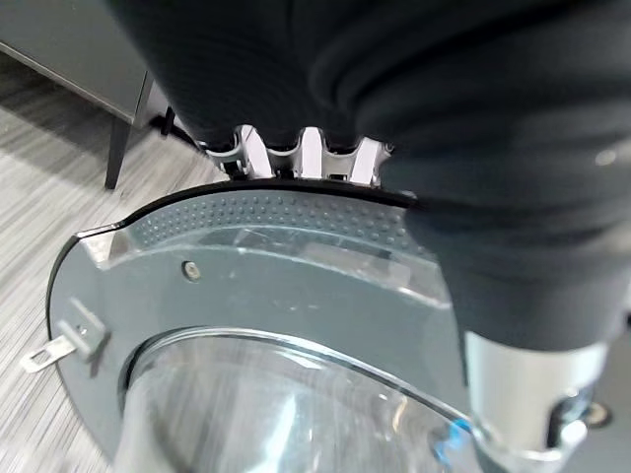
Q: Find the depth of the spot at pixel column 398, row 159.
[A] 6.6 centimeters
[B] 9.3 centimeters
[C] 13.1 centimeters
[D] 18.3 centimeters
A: [A]
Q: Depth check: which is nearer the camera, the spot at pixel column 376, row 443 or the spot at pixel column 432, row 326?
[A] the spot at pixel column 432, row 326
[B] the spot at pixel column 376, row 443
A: [A]
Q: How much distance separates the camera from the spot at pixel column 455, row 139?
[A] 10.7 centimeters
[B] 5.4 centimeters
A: [B]
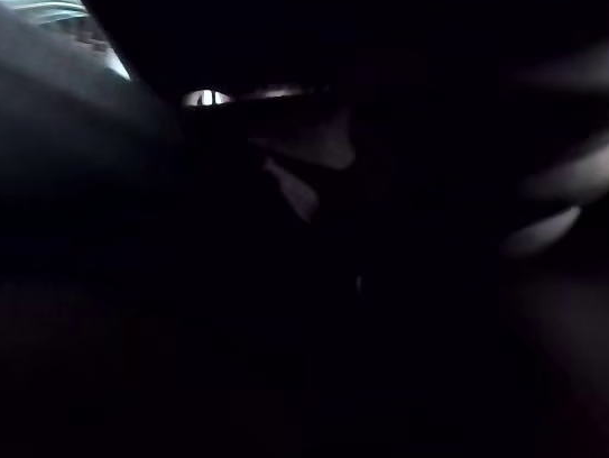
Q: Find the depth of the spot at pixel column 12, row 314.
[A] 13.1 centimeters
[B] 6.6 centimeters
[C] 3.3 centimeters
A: [B]
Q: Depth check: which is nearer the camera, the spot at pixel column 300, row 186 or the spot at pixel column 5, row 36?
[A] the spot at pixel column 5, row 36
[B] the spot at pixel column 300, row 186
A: [A]
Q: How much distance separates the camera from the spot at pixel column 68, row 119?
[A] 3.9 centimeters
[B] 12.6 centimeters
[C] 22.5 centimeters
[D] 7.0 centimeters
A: [D]
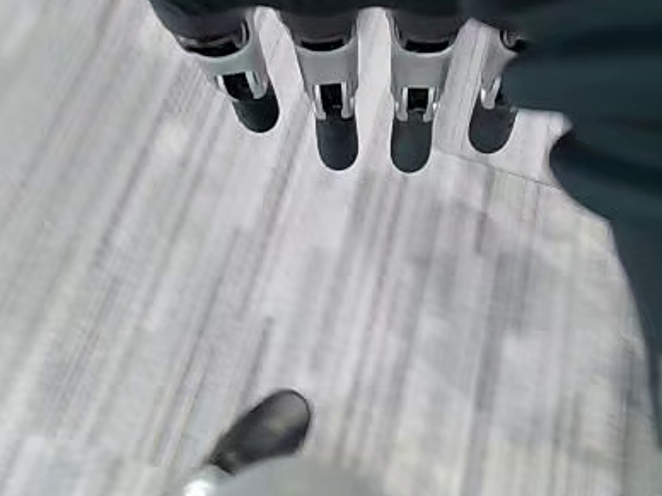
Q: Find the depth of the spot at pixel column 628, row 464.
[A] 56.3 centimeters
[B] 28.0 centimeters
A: [A]
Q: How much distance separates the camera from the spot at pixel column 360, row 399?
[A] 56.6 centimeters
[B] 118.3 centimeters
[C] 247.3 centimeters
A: [A]
